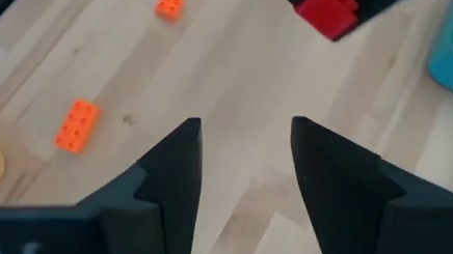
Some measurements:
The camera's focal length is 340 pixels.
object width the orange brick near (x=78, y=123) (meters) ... 0.037
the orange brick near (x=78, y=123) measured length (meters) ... 0.064
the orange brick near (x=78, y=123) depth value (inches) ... 16.9
